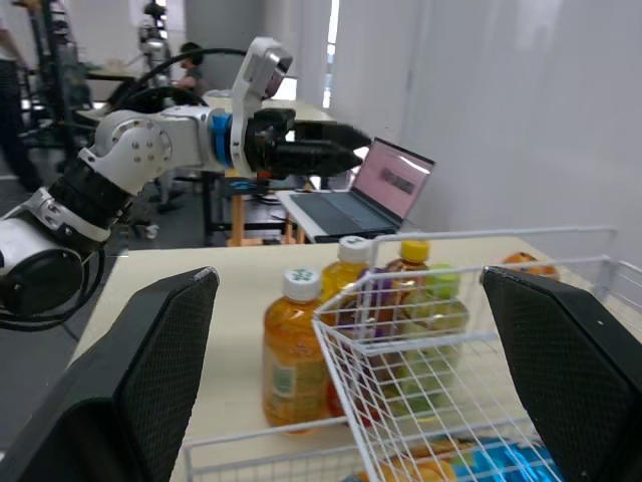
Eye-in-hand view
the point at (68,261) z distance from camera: 0.327 meters
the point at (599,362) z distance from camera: 0.062 meters
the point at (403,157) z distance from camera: 1.229 meters
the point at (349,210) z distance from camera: 1.237 meters
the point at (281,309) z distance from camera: 0.335 meters
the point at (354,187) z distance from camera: 1.362 meters
